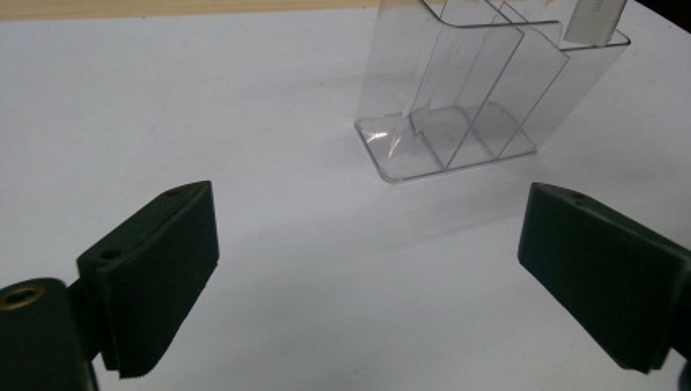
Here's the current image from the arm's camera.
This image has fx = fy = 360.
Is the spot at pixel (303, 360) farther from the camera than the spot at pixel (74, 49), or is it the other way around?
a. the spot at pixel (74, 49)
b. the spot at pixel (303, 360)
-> a
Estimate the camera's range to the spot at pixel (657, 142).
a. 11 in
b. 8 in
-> a
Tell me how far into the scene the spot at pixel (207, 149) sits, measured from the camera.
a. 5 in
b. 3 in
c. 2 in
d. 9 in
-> d
